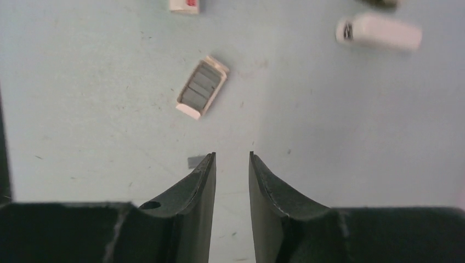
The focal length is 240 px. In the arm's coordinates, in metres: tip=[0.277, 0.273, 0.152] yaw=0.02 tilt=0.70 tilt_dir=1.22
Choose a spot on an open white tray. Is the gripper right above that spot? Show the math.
Open white tray: at (202, 88)
Going straight down, the gripper lands at: (199, 120)
Error right in the picture ≈ 0.006 m
Error up in the picture ≈ 0.035 m
Picture right, in the arm's axes = (cos(yaw), sin(yaw)) = (cos(0.02), sin(0.02)) = (1.000, 0.020)
Picture up, in the arm's axes = (-sin(yaw), cos(yaw)) = (-0.020, 1.000)
Move = error right × picture right + error up × picture up = 0.006 × (1.000, 0.020) + 0.035 × (-0.020, 1.000) = (0.005, 0.035) m
Goal = tip + move = (0.277, 0.273) + (0.005, 0.035) = (0.282, 0.308) m
Length of the move = √(0.005² + 0.035²) = 0.035 m
Lined up (within 0.02 m)? 0.035 ≥ 0.02, so no
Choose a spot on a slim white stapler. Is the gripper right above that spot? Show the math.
Slim white stapler: at (379, 31)
Going straight down, the gripper lands at: (199, 120)
Error right in the picture ≈ 0.203 m
Error up in the picture ≈ 0.099 m
Picture right, in the arm's axes = (cos(yaw), sin(yaw)) = (cos(0.02), sin(0.02)) = (1.000, 0.020)
Picture up, in the arm's axes = (-sin(yaw), cos(yaw)) = (-0.020, 1.000)
Move = error right × picture right + error up × picture up = 0.203 × (1.000, 0.020) + 0.099 × (-0.020, 1.000) = (0.201, 0.103) m
Goal = tip + move = (0.277, 0.273) + (0.201, 0.103) = (0.478, 0.376) m
Length of the move = √(0.201² + 0.103²) = 0.226 m
Lined up (within 0.02 m)? 0.226 ≥ 0.02, so no
